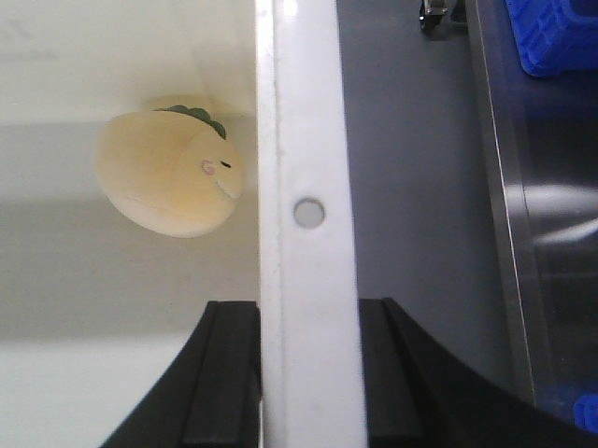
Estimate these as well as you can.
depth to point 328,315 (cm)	8.5
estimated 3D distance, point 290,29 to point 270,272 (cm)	5.4
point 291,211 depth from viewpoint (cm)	8.9
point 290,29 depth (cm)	10.2
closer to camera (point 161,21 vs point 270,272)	point 270,272
